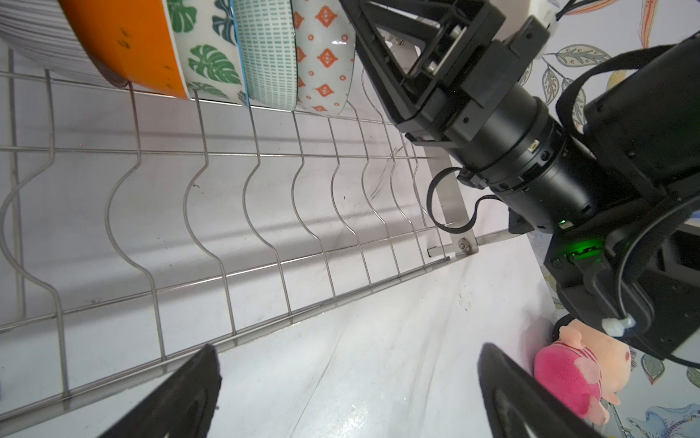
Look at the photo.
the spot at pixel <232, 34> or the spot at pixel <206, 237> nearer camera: The spot at pixel <232, 34>.
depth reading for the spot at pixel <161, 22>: 12.3 cm.
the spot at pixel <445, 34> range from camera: 15.0 cm.
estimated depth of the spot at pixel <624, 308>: 15.9 cm.
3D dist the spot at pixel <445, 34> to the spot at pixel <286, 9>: 9.4 cm.
